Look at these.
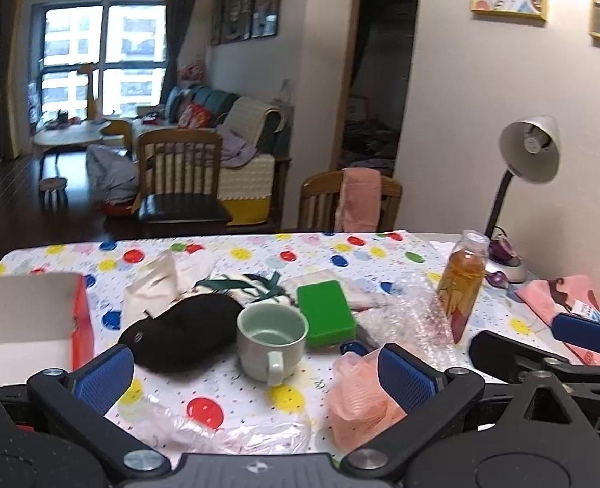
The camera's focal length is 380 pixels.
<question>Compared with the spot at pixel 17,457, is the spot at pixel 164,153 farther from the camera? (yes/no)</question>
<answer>Yes.</answer>
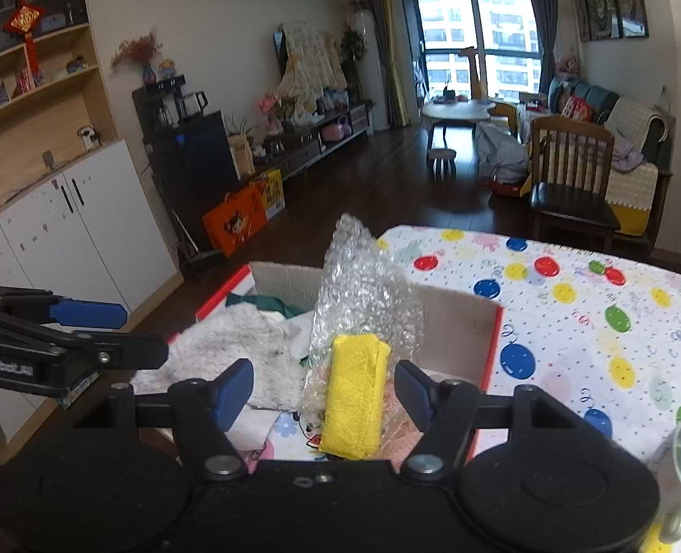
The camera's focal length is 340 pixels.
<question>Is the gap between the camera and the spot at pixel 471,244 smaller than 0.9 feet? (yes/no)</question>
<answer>No.</answer>
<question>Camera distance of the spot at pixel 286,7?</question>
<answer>9.0 feet.</answer>
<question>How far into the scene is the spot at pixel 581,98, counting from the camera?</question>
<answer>7.4 feet.</answer>
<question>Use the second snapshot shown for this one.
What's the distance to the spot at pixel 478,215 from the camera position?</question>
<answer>6.9 feet.</answer>
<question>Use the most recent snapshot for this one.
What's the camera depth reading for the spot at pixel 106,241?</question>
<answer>4.7 feet.</answer>
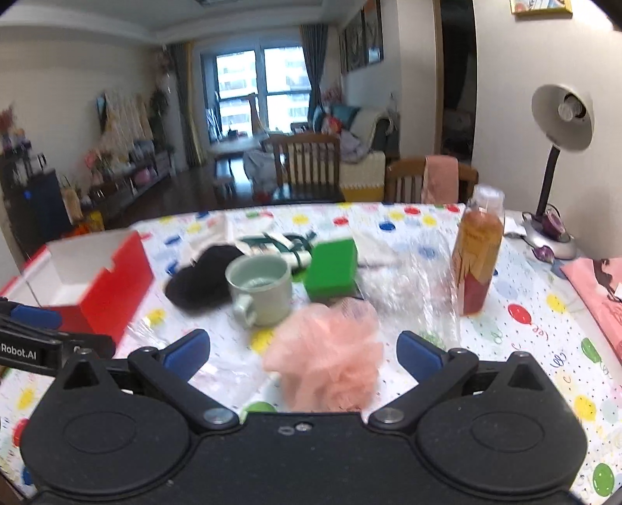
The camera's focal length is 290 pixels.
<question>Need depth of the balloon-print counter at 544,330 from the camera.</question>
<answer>1.1 feet.</answer>
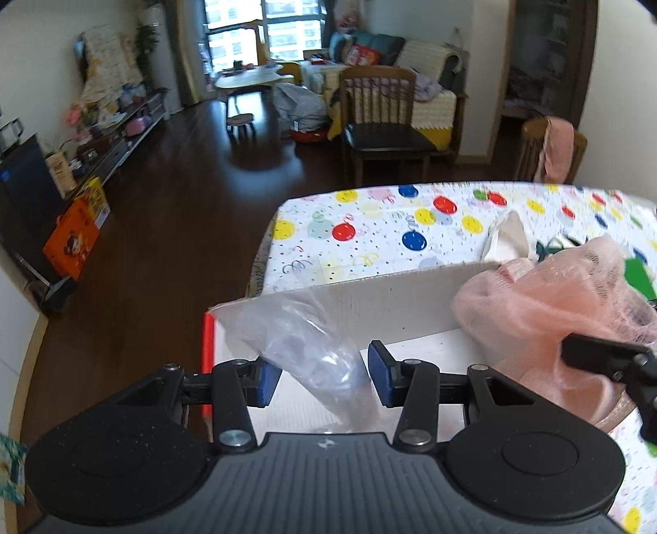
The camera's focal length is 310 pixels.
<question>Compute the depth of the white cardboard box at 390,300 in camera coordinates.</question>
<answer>0.9 feet.</answer>
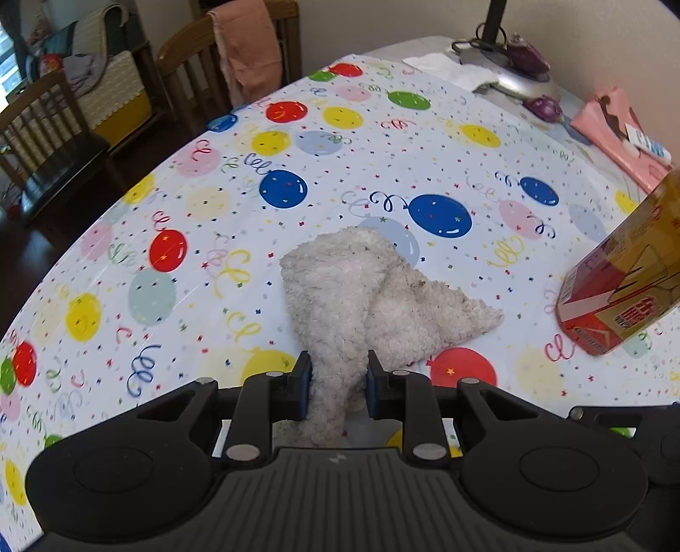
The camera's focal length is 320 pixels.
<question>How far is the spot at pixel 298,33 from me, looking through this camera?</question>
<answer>2.3 feet.</answer>
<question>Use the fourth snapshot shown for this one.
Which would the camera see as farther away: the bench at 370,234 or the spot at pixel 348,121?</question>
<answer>The spot at pixel 348,121.</answer>
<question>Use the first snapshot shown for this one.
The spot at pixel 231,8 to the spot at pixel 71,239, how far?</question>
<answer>8.6 feet.</answer>
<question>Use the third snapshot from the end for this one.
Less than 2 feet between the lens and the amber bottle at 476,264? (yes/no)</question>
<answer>Yes.</answer>
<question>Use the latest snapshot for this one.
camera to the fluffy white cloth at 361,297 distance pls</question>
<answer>0.5 feet.</answer>
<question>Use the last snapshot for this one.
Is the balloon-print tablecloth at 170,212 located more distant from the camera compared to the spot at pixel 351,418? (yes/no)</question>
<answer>Yes.</answer>
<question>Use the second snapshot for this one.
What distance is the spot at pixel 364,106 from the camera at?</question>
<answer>12.8 feet.</answer>
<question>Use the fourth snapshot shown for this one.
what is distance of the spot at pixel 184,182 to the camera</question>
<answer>6.8 feet.</answer>
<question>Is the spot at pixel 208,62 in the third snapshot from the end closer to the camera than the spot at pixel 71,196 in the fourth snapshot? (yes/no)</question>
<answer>No.</answer>
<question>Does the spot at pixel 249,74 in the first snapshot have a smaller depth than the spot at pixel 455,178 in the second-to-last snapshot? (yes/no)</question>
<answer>No.</answer>
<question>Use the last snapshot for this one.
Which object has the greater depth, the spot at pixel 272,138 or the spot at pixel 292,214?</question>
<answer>The spot at pixel 272,138.</answer>
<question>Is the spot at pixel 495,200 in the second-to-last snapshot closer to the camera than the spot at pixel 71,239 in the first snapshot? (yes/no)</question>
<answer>Yes.</answer>
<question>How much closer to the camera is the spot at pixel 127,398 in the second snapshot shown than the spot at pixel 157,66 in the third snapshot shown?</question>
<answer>11.1 feet.</answer>
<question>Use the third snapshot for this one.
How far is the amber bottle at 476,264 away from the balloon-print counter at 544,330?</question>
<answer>0.6 feet.</answer>
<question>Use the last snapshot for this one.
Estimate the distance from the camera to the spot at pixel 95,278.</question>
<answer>0.7 feet.</answer>
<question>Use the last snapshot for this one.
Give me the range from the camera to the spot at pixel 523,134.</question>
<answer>1.0 feet.</answer>
